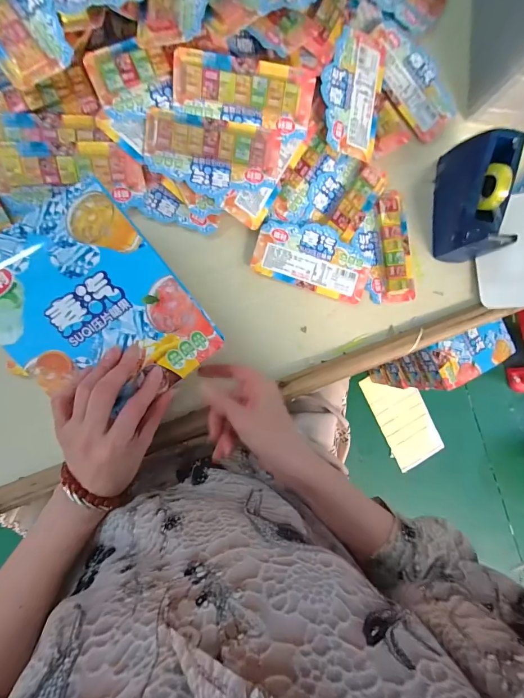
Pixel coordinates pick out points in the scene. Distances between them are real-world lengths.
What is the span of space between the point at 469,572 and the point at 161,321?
33.5 cm

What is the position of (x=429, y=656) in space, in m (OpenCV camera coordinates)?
(0.081, 0.148, 0.163)

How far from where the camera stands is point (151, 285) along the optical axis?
0.313 m

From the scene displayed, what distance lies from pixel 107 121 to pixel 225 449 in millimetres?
362

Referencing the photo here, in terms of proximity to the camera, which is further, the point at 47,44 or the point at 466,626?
the point at 47,44

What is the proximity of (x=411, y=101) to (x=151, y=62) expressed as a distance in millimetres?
322

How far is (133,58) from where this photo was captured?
342 millimetres

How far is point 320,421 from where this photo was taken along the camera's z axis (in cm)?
48.0

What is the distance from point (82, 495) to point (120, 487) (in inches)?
1.24

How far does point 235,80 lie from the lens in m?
0.348

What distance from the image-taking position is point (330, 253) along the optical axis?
0.423 metres

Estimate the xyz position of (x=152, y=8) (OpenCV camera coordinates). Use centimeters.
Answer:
(-10.4, -32.2, 32.1)

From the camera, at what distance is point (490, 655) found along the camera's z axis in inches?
7.06

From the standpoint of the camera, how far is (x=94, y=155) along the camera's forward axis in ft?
1.191

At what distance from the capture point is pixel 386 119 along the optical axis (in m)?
0.420

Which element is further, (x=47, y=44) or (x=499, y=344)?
(x=499, y=344)

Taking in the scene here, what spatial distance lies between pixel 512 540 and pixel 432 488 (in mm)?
338

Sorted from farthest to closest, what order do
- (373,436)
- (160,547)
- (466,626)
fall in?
1. (373,436)
2. (160,547)
3. (466,626)

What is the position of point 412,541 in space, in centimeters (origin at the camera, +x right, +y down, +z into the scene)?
(13.5, 17.2, 30.3)

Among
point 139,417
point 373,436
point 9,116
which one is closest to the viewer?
point 139,417

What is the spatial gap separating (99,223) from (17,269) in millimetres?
79

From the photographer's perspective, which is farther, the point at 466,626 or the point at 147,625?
the point at 466,626

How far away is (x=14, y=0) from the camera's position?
1.008ft
